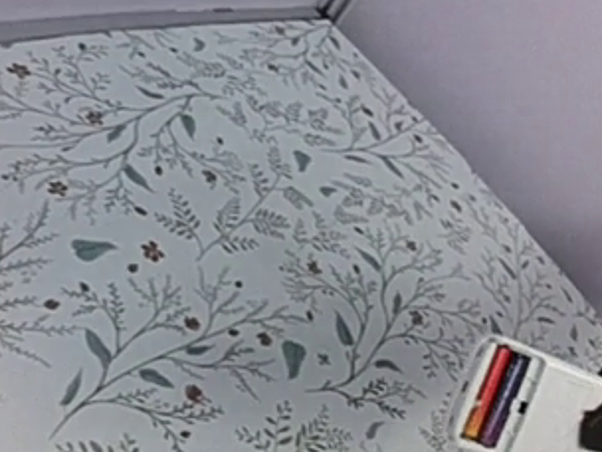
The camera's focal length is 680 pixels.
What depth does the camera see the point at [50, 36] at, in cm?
The depth is 55.7 centimetres.
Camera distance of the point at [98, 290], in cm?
Approximately 42.2 centimetres.
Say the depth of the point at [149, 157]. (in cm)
That's 52.9 centimetres.
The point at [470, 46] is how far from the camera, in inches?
33.6 inches or so.
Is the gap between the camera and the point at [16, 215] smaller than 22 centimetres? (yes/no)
no
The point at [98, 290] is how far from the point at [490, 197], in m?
Close to 0.539 metres.
